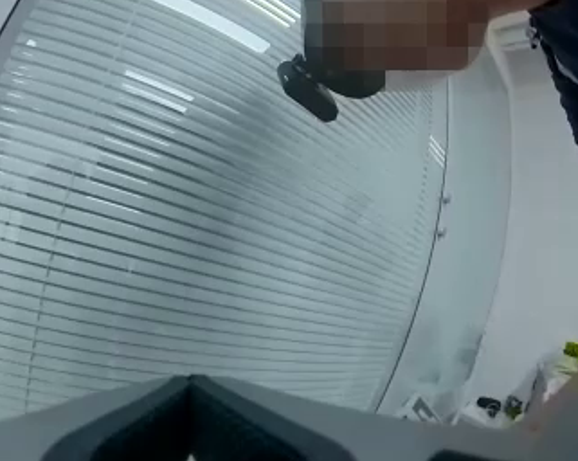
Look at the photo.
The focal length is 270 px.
Tell me: point 395,218 or point 155,215, which is nearer the camera?
point 155,215
Could you check if point 350,116 is closer to the camera than 230 mm? Yes or no?
no
what is distance of point 238,45 to the camera
about 384 mm
For this image, determine the depth of point 252,305.
about 443 mm
What depth would a depth sensor at the camera report for point 157,65?
about 309 mm
Distance of point 155,215 relative to point 395,218?
about 547 mm
What is the distance between the camera and point 206,177?
about 369 mm
Point 350,116 and point 206,177: distance?
about 335 mm
